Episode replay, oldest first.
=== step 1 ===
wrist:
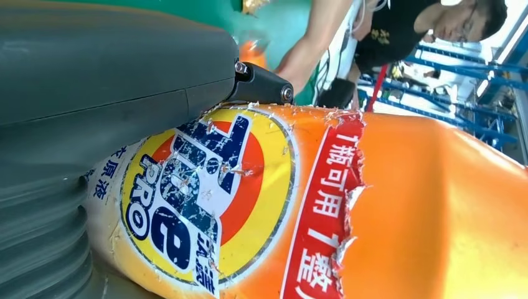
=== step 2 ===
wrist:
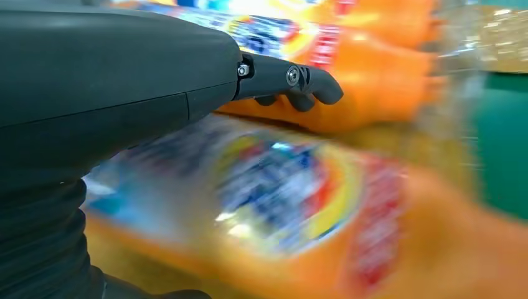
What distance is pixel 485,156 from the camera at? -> Somewhere near 21.2 cm.
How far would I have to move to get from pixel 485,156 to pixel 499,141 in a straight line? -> Somewhere around 2.3 cm.
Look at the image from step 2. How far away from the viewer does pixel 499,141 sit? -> 22.0 cm, roughly.
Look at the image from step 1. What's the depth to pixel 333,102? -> Roughly 104.4 cm.
